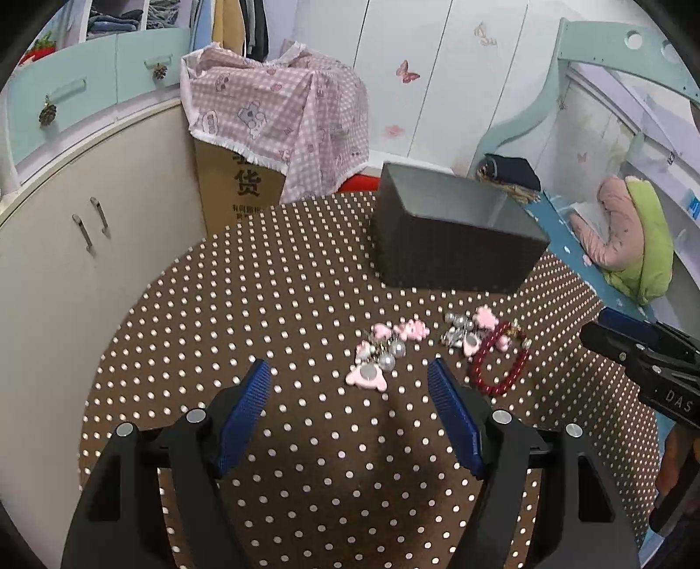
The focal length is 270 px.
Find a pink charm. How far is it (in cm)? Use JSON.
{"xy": [365, 376], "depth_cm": 15.6}
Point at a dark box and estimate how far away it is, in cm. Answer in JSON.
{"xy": [446, 232], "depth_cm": 17.5}
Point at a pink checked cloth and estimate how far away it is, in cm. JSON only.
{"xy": [292, 115], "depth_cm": 62.3}
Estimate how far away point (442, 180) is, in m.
0.221
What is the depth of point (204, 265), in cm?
20.2
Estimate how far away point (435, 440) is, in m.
0.137
